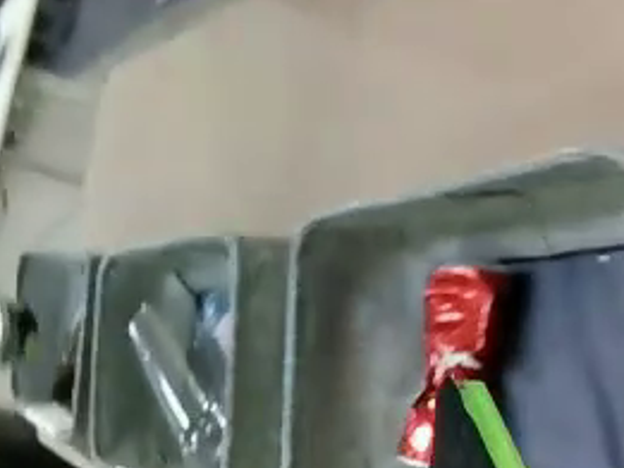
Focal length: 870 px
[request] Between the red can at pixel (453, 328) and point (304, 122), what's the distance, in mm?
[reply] 344 millimetres
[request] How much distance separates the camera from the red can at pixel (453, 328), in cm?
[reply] 53 centimetres
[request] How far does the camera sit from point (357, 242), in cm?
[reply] 60 centimetres
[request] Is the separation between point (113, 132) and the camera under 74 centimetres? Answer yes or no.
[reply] no
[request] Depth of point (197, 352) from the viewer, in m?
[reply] 0.88 metres
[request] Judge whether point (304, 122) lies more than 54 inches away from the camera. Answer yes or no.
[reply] no
